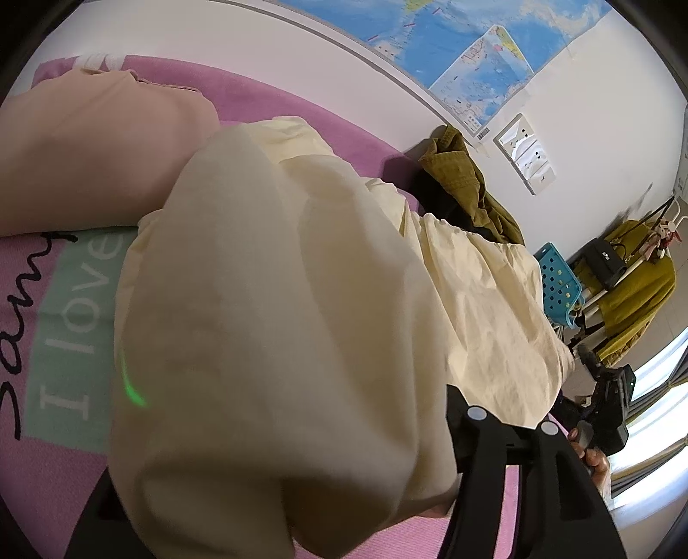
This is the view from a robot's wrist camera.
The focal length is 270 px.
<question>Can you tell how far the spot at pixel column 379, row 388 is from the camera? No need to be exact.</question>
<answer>About 6 centimetres</answer>
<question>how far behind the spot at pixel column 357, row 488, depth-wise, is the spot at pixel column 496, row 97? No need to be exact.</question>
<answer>About 24 centimetres</answer>
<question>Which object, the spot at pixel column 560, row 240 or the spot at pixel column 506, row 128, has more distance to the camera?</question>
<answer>The spot at pixel column 560, row 240</answer>
